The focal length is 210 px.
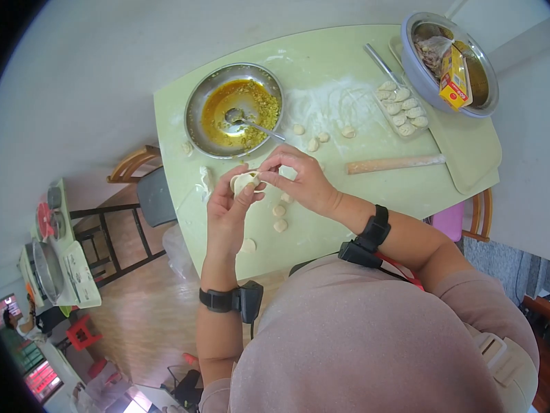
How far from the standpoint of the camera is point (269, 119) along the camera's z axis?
1.498 feet

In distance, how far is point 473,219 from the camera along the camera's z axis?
0.733 m

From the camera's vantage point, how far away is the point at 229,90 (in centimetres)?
48.0

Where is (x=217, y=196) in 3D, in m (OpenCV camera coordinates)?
(-0.085, -0.015, 0.303)

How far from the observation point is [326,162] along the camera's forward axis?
468 millimetres

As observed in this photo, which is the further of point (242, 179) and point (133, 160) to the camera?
point (133, 160)

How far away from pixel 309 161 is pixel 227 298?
0.238 m

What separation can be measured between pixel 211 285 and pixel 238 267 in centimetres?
21.8

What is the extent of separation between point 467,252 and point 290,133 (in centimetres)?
142.4

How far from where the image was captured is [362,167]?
435mm

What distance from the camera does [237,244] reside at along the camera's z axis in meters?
0.318

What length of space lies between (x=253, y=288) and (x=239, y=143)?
13.11 inches

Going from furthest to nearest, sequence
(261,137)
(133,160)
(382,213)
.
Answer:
1. (133,160)
2. (261,137)
3. (382,213)

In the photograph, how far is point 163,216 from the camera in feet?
3.263

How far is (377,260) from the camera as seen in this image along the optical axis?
0.994ft

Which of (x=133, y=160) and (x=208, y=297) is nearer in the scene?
(x=208, y=297)

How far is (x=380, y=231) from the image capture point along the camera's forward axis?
279 mm

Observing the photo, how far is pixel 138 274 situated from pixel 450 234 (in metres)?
2.034

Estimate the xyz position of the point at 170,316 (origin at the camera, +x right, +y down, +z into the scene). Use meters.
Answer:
(-0.810, 0.821, 1.301)

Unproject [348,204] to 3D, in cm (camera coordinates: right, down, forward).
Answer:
(10.7, -0.3, 29.7)

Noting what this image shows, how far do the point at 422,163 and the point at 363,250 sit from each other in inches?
12.13

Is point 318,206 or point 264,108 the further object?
point 264,108

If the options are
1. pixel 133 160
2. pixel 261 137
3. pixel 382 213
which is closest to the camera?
pixel 382 213
